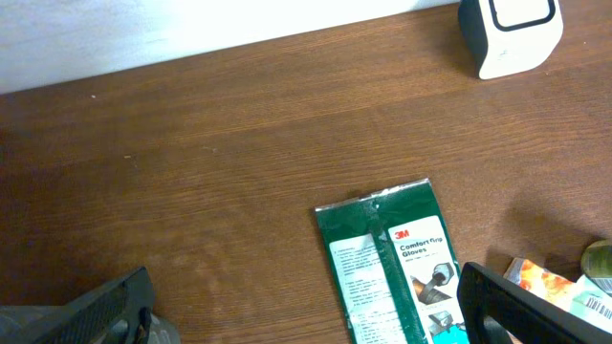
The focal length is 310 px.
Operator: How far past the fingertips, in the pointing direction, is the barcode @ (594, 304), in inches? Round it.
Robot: approx. 6 inches
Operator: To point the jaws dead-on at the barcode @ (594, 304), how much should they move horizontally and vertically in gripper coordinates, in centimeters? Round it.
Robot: right 28 centimeters, down 18 centimeters
